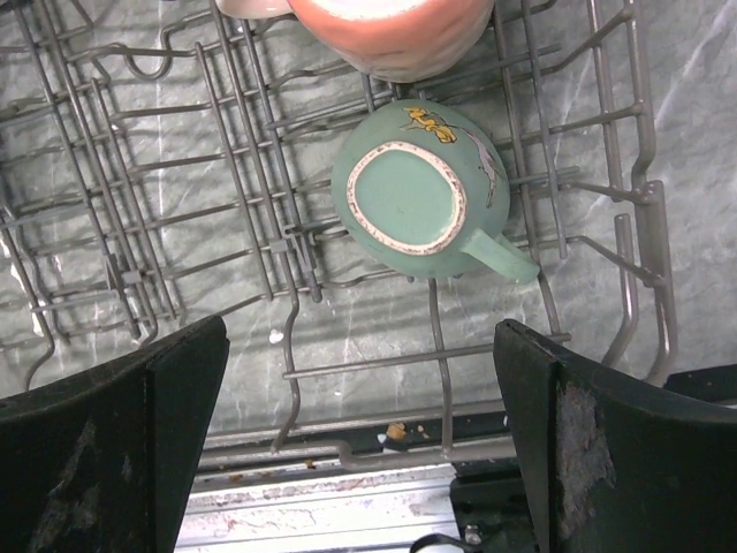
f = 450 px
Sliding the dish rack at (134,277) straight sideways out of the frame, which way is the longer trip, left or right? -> right
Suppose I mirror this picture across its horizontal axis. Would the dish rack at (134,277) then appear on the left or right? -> left
